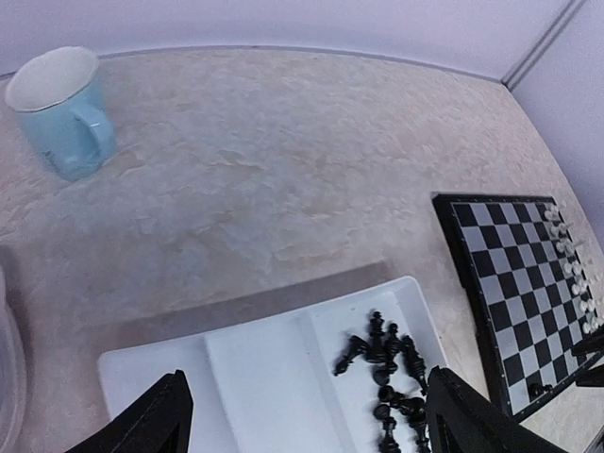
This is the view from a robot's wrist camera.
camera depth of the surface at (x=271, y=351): 0.26 metres.
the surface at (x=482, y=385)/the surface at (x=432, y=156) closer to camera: The surface at (x=482, y=385).
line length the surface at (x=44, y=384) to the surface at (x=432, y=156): 0.50 metres.
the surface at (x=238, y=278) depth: 0.28 metres.
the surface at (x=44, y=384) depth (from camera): 0.19 metres.
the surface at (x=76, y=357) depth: 0.21 metres.
